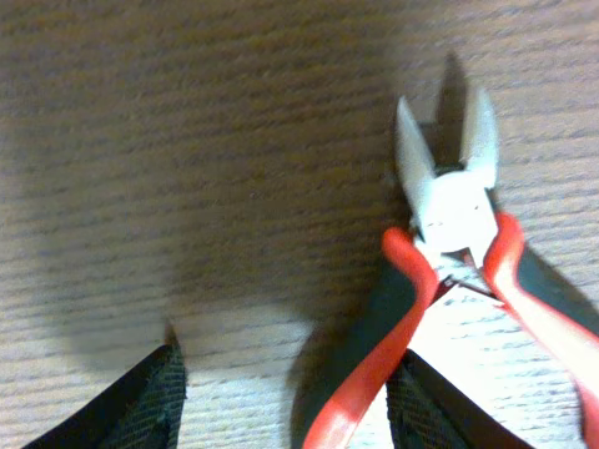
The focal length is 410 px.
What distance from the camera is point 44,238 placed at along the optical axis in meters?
0.084

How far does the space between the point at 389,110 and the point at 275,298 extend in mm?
46

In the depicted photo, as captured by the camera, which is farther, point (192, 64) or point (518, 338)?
point (518, 338)

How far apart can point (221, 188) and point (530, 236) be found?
6.6 centimetres

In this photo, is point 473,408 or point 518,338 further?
point 518,338

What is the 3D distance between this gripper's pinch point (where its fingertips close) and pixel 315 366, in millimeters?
8

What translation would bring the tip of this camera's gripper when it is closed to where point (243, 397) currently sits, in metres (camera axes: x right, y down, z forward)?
(-0.010, 0.009, 0.005)

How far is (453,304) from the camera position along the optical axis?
9.3 cm

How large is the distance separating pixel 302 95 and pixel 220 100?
1.5 centimetres

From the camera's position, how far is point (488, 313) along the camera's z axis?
0.094m

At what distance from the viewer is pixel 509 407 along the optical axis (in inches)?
4.12

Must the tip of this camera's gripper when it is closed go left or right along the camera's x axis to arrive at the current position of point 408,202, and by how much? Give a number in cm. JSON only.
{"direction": "right", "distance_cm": 2.6}

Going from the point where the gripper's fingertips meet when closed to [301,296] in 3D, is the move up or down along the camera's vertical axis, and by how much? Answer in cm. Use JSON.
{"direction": "up", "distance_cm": 1.8}

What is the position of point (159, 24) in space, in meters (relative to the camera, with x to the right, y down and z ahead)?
(-0.025, -0.035, 0.070)

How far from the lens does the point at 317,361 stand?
0.097 metres

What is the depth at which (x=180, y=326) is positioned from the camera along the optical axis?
9.2 cm

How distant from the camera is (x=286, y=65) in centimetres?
7.3

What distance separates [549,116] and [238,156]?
2.37 inches

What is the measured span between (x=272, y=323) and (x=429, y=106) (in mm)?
57

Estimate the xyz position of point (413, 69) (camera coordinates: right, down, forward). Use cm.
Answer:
(2.1, -2.8, 7.5)

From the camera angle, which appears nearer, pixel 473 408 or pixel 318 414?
pixel 473 408

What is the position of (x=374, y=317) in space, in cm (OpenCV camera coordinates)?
(1.7, 2.1, 9.1)

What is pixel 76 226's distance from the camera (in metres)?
0.083

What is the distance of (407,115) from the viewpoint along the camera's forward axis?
7.7cm
